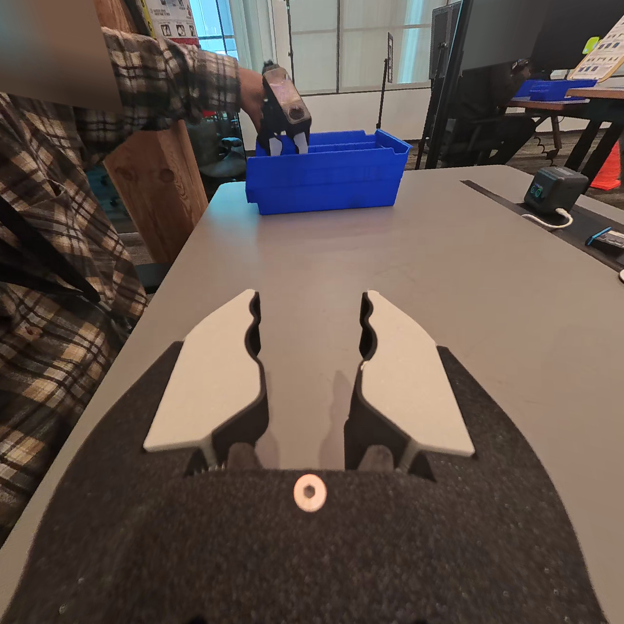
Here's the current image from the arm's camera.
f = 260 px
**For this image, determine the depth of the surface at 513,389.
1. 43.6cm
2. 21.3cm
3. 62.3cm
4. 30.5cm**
2

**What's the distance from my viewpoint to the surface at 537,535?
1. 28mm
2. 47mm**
2

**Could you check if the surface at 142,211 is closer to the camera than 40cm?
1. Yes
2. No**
2

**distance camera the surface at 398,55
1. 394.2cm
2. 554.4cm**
1

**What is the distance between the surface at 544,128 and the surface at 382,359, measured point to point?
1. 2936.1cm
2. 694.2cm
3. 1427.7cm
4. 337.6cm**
2

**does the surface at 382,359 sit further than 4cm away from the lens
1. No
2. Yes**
2

